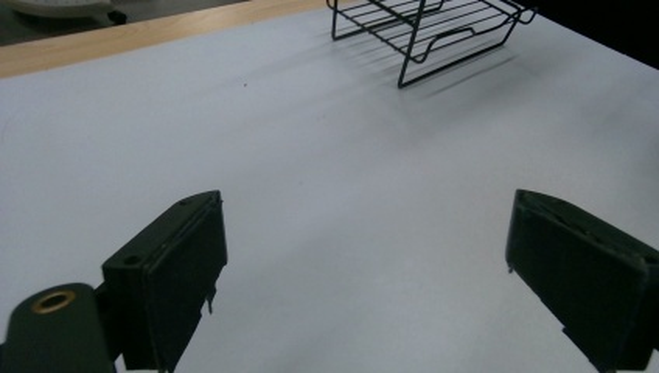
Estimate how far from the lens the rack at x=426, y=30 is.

16.9 inches or so.

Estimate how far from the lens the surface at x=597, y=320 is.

2.6 inches or so.

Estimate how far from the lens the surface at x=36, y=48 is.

13.0 inches or so.

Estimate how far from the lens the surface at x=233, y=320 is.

7.1 inches or so.

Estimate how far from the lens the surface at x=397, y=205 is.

9.5 inches or so.

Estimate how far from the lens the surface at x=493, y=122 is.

12.6 inches or so.

